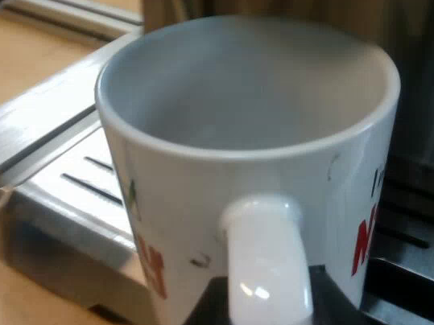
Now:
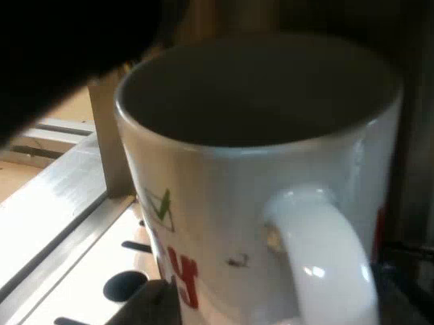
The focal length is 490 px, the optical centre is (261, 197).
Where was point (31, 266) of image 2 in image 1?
[72, 125]
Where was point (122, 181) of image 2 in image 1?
hidden
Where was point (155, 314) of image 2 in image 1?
on the gripper
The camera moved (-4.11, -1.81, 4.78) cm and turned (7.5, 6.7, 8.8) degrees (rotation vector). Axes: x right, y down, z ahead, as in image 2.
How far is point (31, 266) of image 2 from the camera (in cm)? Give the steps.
Match in image 1: (72, 125)
Lens distortion: small
Without the rotation = (72, 125) rotated by (-7.5, -6.7, -8.8) degrees = (0, 223)
Disparity in y = 223 − 266 = -43 px
Pixels from centre = 223 − 197 = 26 px
Depth = (focal length × move down − pixels from centre × move ahead) / disparity = (490 × (-1.81) − 26 × 4.78) / (-43) = (-886.9 − 124.28) / (-43) = -1011.18 / (-43) = 23.5 cm
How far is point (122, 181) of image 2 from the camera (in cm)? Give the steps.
Match in image 1: hidden, so can't triangulate
Depth by eye ≈ 26.6 cm
